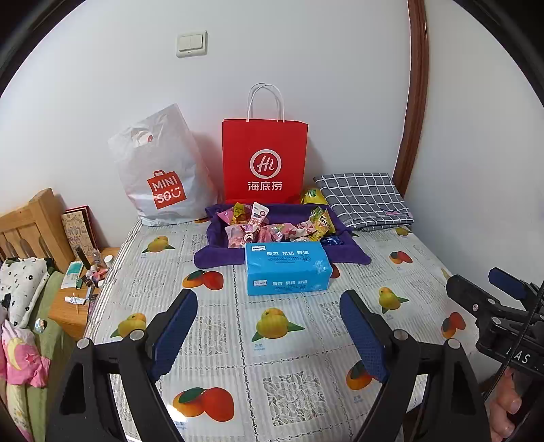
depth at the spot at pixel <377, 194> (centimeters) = 67.3
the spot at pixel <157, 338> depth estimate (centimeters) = 6.9
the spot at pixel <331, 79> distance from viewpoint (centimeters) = 49.7
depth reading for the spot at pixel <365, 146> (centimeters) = 65.7
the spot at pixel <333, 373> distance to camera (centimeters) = 24.8
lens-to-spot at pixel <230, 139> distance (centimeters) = 48.2
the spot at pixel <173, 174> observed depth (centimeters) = 46.5
